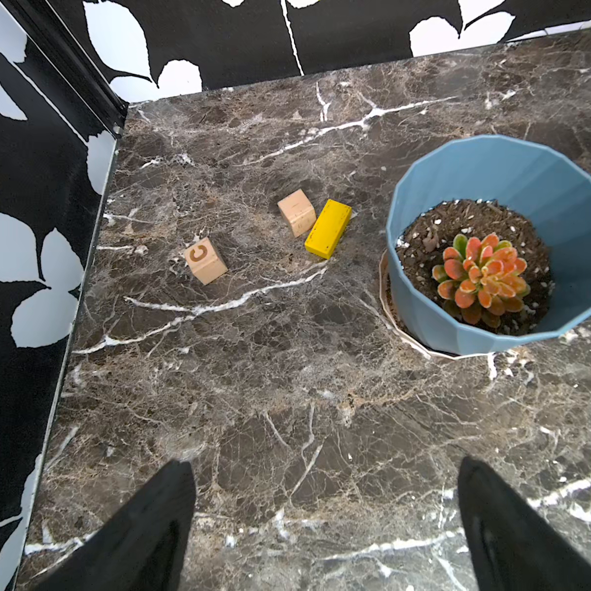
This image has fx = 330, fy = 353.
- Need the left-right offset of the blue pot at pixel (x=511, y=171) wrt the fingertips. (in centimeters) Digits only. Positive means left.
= -13.9
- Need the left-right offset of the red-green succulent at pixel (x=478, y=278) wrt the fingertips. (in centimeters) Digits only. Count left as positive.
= -10.6
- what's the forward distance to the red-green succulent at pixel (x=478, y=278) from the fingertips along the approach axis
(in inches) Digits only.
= 5.6
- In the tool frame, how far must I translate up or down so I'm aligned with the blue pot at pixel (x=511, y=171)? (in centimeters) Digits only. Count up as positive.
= 4.9
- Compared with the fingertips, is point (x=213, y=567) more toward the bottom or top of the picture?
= bottom
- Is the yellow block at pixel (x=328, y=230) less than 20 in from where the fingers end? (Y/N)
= Y
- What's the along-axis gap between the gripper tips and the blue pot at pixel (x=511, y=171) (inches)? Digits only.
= 7.6
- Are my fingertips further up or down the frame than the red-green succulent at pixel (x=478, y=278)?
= down
